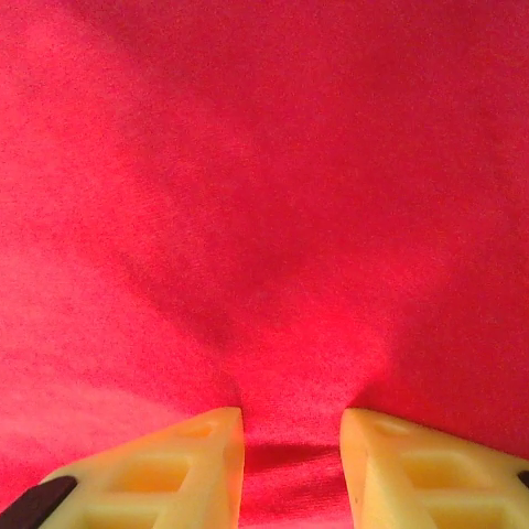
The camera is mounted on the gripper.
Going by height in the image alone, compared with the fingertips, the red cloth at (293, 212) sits higher.
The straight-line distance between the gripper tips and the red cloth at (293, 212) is 0.050 m.
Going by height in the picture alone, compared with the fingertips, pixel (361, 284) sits higher.
